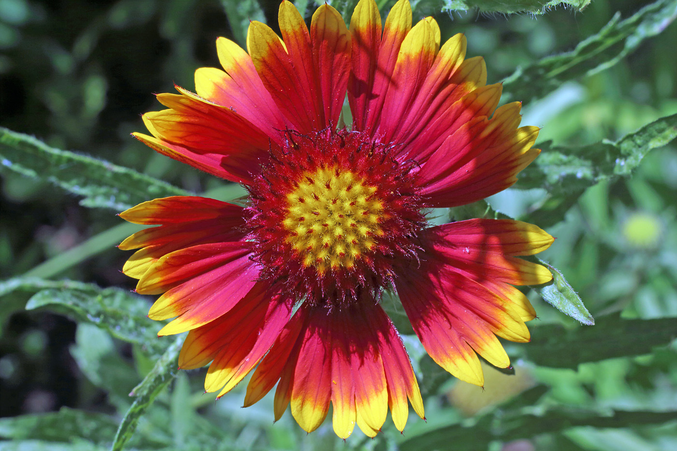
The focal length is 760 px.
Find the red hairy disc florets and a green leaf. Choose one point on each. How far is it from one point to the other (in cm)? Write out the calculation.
Red hairy disc florets: pixel (333, 216), depth ≈ 11.7 cm
Green leaf: pixel (101, 310), depth ≈ 13.4 cm
Gap across the image ≈ 4.4 cm
Depth gap = 13.4 - 11.7 = 1.7 cm
Distance = sqrt(gap across the image^2 + depth gap^2) = sqrt(4.4^2 + 1.7^2) = 4.7 cm
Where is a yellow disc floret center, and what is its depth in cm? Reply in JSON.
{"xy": [333, 219], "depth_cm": 11.7}
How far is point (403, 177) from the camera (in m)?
0.121
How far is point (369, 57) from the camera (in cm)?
11.7
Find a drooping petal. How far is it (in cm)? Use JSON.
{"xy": [458, 317], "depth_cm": 11.5}
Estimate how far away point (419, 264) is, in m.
0.120
